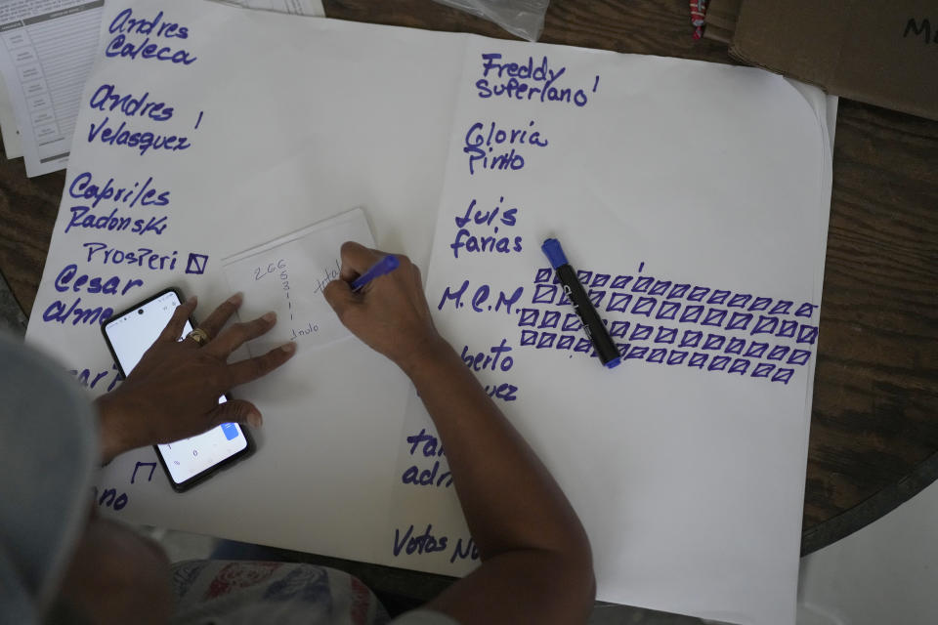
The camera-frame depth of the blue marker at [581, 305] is 0.594m.
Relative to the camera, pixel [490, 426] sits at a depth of 0.545m.
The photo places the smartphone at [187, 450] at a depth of 0.595m.
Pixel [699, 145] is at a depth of 0.615m.
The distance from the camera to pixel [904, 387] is 0.576m.
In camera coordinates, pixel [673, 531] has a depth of 0.571m.
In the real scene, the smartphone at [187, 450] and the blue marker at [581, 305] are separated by 0.356m, point to point.
